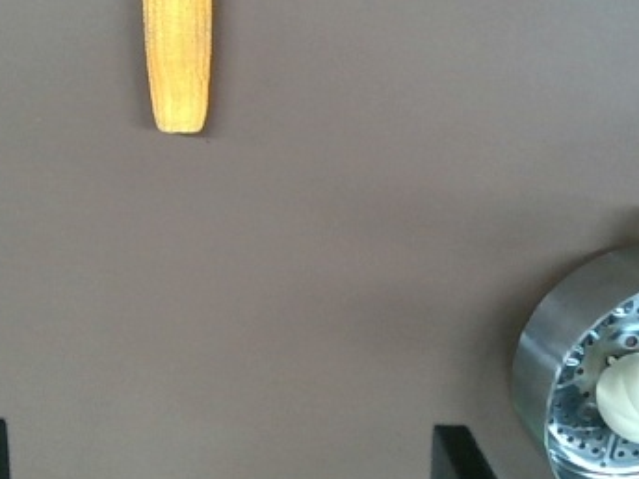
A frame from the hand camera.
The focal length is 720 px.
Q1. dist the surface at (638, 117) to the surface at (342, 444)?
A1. 384 mm.

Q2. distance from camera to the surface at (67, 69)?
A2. 545 mm.

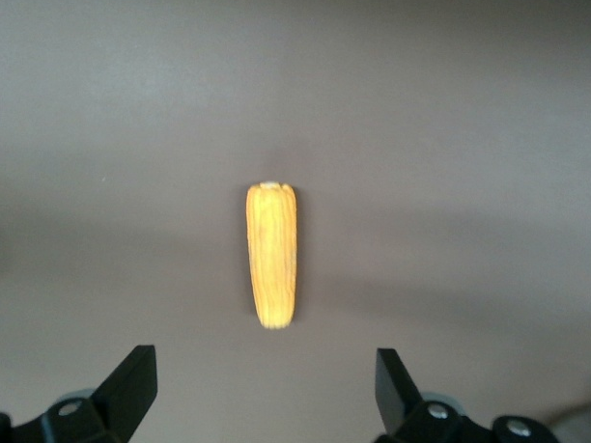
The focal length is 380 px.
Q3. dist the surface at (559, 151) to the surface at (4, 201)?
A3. 612 mm.

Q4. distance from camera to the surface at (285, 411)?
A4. 462 mm.

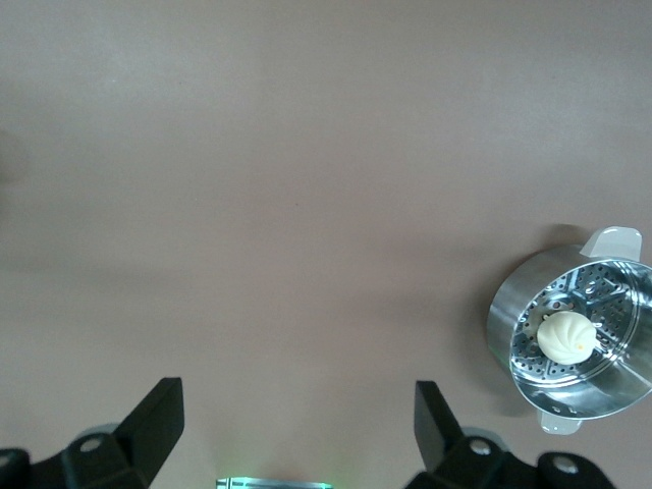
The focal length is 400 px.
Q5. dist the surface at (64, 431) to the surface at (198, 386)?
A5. 232 mm.

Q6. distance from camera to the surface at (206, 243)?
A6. 548 mm.

